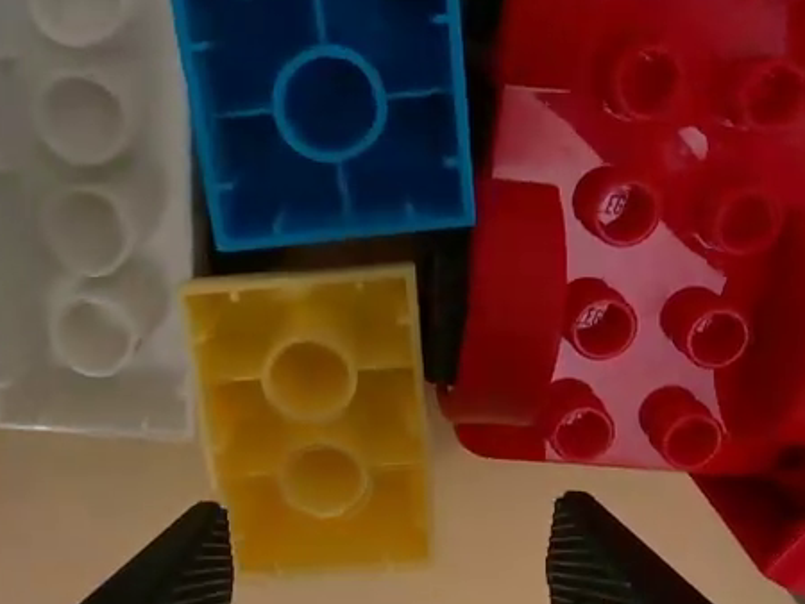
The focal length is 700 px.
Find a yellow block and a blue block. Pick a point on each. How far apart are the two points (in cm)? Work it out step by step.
Yellow block: pixel (324, 424), depth ≈ 9.9 cm
Blue block: pixel (419, 197), depth ≈ 8.9 cm
Difference in the image plane ≈ 3.4 cm
Depth difference = 9.9 − 8.9 = 1.0 cm
Straight-line distance = √(difference in the image plane² + depth difference²) = √(3.4² + 1.0²) = 3.5 cm
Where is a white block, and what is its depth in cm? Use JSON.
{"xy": [34, 383], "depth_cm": 11.1}
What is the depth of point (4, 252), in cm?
10.5
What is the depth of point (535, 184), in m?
0.09
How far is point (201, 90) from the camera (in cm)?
8.5
